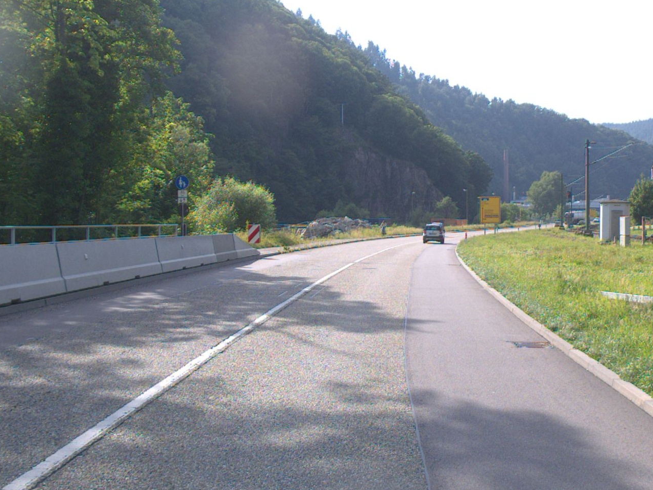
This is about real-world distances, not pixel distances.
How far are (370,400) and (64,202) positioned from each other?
2131 centimetres

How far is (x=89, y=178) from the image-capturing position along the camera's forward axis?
1231 inches

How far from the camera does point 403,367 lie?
9.12 metres

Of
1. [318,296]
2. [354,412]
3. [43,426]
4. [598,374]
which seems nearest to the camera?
[43,426]

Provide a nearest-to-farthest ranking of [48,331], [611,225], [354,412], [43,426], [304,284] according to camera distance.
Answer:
[43,426], [354,412], [48,331], [304,284], [611,225]

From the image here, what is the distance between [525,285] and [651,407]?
11.0 m

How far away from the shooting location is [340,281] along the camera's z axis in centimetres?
2208

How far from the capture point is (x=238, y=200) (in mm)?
52327

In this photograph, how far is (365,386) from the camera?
26.1 ft

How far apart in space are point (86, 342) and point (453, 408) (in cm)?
563

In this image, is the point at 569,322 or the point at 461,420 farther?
the point at 569,322

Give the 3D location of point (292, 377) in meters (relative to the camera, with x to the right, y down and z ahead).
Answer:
(-0.35, 1.28, 8.52)

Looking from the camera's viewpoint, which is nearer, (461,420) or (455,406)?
(461,420)

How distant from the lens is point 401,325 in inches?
498

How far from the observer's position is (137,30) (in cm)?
2932

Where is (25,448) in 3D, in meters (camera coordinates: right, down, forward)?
(-2.03, 1.31, 5.82)

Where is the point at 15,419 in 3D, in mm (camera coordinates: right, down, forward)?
(-2386, 1282, 6622)

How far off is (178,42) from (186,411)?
26377 mm

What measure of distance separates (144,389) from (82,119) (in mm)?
20707

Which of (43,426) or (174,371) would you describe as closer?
(43,426)

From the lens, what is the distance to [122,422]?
657cm

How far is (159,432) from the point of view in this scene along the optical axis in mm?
6315

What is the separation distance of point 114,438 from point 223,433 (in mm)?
772
